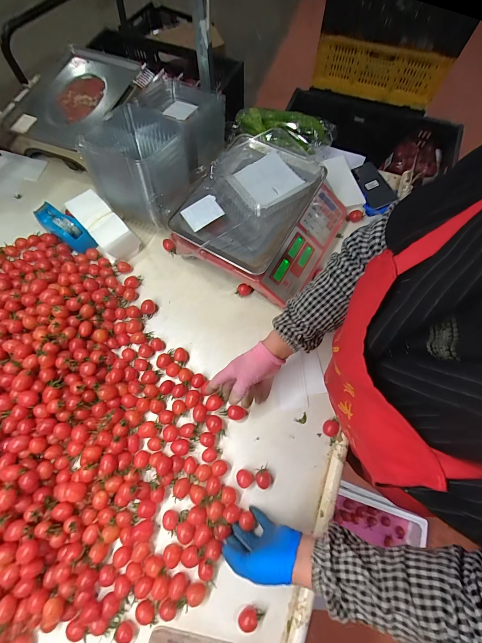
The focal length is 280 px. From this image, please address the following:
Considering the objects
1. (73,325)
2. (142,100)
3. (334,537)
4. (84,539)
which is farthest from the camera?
(142,100)

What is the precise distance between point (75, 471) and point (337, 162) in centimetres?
93.1

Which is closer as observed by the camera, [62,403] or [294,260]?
[62,403]

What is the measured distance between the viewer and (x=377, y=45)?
3.788 ft

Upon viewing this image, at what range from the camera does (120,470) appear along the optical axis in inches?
20.79

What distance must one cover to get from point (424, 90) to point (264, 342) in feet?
4.930

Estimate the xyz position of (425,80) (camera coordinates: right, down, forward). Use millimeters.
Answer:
(796, -1041, 1204)

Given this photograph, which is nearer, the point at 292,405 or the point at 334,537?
the point at 334,537

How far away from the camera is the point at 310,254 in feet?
2.114

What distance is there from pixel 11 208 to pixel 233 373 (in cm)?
81.3

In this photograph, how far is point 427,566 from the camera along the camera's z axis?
0.325 metres

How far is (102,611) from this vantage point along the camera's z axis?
45.2cm

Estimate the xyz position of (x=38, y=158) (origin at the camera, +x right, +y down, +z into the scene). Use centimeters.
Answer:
(-60.3, -48.7, 83.2)

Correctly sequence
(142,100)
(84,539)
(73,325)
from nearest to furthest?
(84,539) < (73,325) < (142,100)

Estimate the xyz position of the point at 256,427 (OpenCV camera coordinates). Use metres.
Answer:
(0.031, 0.214, 0.567)

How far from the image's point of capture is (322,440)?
552 millimetres

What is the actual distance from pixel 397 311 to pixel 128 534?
570mm

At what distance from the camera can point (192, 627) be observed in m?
0.467

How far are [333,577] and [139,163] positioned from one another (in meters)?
0.718

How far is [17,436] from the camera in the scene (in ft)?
1.681

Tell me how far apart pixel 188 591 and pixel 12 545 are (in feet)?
0.975

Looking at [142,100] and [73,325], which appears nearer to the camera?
[73,325]

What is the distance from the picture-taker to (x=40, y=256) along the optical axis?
68.7 cm
